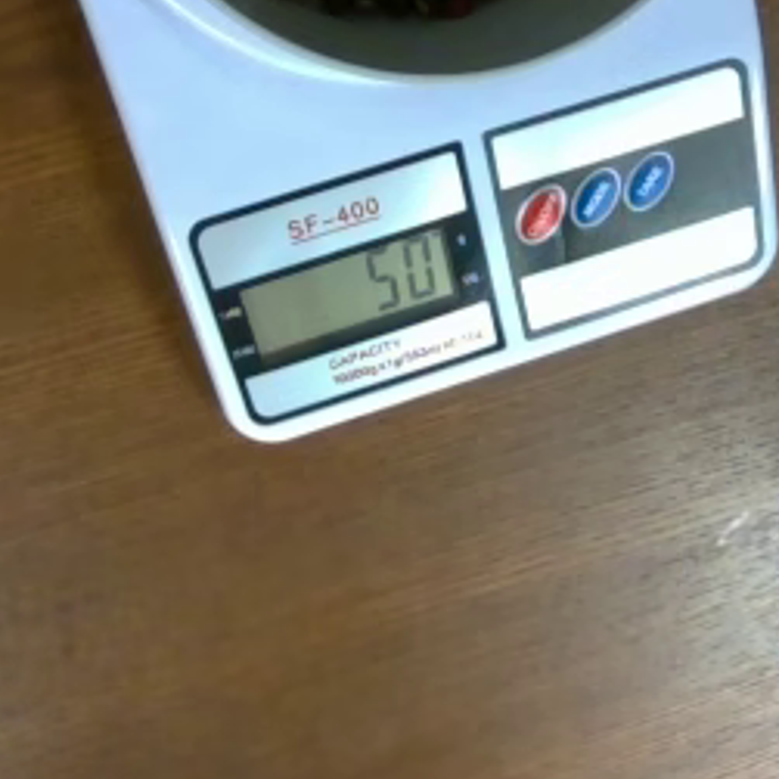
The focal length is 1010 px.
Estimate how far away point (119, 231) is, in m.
0.255
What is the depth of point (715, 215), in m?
0.260
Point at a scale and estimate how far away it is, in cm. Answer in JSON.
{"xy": [457, 193], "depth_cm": 24.5}
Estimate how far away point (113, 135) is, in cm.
24.8
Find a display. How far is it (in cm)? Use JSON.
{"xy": [361, 290], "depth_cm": 24.9}
